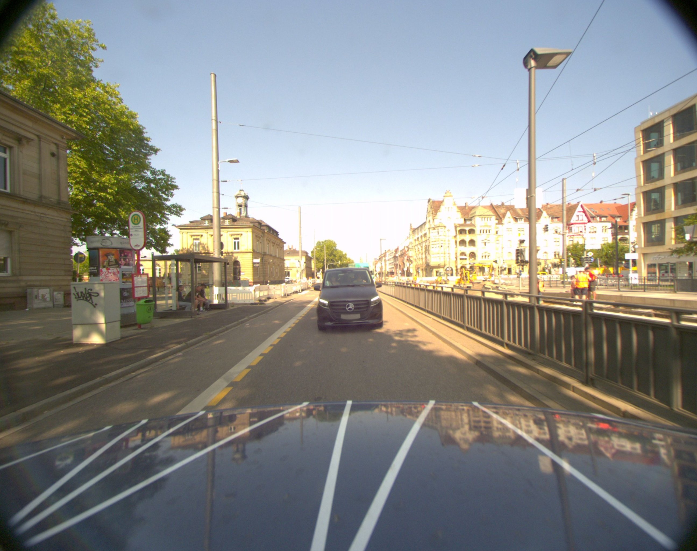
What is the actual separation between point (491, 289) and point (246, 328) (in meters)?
26.1

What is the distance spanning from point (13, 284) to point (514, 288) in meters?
33.9

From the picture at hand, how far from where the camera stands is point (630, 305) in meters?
11.6

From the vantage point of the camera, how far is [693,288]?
13114 mm

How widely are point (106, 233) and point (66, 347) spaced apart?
1153 inches

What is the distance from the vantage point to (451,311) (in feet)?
20.7

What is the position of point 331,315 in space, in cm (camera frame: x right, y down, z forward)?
(-49, 99, 654)

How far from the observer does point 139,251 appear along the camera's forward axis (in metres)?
7.24

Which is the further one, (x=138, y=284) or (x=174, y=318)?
(x=174, y=318)

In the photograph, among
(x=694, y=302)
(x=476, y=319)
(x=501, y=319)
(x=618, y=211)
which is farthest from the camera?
(x=618, y=211)

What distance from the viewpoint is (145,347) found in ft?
19.7

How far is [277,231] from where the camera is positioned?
178ft

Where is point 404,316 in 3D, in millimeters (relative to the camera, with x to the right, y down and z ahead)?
(2019, 1398, 8997)

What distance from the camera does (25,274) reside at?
11688 millimetres

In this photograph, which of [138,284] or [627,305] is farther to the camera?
[627,305]

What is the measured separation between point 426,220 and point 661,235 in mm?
51697

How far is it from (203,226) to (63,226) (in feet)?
94.8

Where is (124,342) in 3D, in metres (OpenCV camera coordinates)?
(-5.85, 1.67, 6.35)

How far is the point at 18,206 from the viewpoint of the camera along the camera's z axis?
1150 centimetres

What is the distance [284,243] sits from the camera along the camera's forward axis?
202ft

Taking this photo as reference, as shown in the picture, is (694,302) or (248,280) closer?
(694,302)

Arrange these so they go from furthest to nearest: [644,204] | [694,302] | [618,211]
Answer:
[618,211]
[644,204]
[694,302]

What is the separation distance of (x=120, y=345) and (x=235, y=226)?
3818 centimetres
